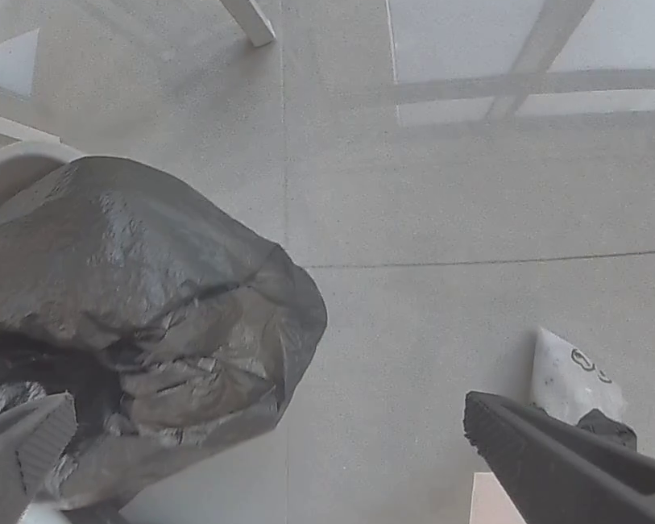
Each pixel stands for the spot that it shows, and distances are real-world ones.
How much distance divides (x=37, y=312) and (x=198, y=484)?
1.172 feet

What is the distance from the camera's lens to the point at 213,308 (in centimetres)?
19.5

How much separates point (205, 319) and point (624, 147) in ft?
1.35

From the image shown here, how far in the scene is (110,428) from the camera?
0.20 m

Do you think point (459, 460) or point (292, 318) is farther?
point (459, 460)

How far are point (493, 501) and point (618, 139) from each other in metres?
0.37

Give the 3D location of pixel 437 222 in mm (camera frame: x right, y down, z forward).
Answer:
(107, -37, 399)

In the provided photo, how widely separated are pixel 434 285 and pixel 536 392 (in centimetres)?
13.4

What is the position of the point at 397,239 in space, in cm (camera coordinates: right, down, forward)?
(6.8, -2.1, 40.7)

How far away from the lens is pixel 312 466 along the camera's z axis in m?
0.43

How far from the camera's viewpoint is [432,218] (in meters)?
0.40

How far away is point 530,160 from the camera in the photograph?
0.38 meters

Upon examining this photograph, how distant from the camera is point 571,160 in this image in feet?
1.22

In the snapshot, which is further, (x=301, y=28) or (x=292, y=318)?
(x=301, y=28)

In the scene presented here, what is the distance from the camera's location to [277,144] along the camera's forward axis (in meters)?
0.43

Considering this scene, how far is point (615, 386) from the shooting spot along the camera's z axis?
1.163 ft

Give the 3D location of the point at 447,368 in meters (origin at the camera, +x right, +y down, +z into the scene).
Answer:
(0.116, 0.103, 0.400)

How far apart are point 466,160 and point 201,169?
0.28 metres

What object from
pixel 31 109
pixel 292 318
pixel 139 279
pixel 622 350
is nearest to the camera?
pixel 139 279

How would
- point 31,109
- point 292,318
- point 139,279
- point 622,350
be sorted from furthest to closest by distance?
point 31,109, point 622,350, point 292,318, point 139,279

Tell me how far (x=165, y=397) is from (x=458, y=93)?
372 millimetres

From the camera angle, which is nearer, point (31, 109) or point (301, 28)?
point (301, 28)

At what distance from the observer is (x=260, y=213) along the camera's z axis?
0.43 m
